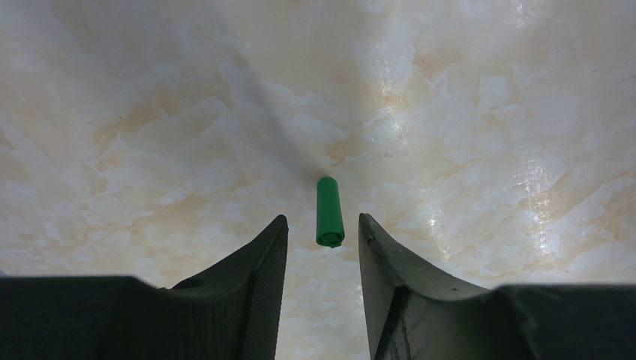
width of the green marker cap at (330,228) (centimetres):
1.1
